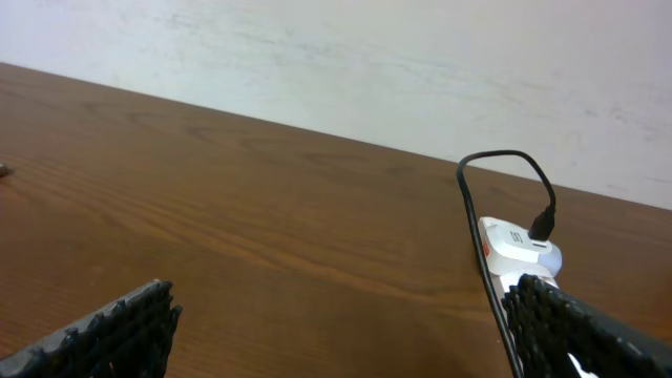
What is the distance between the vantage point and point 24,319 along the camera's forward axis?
251mm

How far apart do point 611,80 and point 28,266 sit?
2.457 ft

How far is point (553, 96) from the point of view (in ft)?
1.746

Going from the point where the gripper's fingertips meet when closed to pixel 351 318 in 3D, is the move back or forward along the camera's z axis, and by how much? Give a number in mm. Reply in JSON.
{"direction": "forward", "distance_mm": 194}

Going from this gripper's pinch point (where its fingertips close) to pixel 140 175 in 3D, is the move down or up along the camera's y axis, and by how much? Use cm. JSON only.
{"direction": "up", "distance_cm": 4.9}

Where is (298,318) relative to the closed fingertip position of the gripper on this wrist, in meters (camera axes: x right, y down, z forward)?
(-0.028, 0.074, 0.187)

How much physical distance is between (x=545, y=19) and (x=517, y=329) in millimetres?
552

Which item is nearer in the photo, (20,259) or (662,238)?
(20,259)

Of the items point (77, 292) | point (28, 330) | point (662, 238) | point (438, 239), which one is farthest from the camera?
point (662, 238)

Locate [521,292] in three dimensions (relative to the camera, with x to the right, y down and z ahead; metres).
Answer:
(0.048, 0.027, 0.085)

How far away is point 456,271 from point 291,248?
173mm

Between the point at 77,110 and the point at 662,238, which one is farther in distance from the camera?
the point at 77,110

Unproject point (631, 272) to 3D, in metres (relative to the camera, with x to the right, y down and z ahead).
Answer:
(0.347, 0.099, 0.392)

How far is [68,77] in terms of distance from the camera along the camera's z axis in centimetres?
67.4

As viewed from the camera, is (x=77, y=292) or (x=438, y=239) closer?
(x=77, y=292)

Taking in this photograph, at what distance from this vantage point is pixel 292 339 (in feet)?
0.870

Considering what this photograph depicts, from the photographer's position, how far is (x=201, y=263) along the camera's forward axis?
12.56 inches

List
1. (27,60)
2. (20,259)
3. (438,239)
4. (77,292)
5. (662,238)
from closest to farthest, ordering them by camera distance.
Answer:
(77,292)
(20,259)
(438,239)
(662,238)
(27,60)

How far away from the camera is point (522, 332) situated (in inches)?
3.22

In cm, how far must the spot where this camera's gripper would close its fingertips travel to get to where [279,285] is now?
22.6

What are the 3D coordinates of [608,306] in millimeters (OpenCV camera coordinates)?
(277, 120, 339)

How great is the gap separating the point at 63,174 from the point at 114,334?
0.439 m

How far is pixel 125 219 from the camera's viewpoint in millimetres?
355

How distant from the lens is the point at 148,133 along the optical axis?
0.525 m

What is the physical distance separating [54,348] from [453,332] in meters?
0.291

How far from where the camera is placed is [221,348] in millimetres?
252

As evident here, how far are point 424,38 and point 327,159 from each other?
241mm
